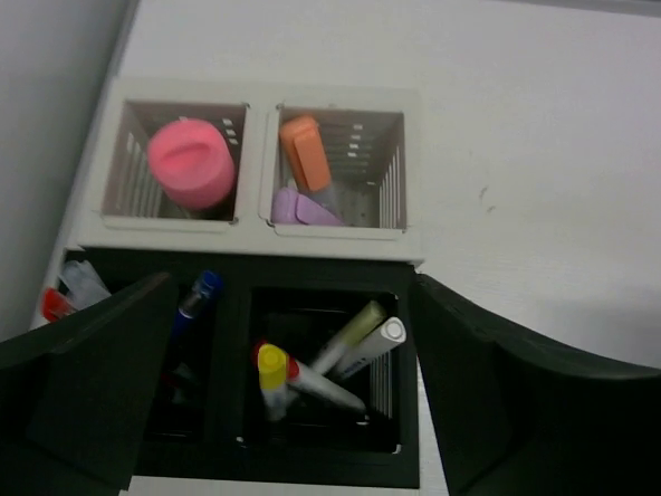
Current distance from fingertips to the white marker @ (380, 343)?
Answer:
8.5 cm.
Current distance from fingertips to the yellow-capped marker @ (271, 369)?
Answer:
7.0 cm.
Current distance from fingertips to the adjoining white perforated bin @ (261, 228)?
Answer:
9.0 cm.
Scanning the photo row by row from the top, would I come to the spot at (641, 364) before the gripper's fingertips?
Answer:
No.
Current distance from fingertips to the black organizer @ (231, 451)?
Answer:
10.5 cm.
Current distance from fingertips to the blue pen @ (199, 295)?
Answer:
8.4 cm.
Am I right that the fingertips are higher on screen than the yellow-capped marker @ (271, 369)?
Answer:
Yes.
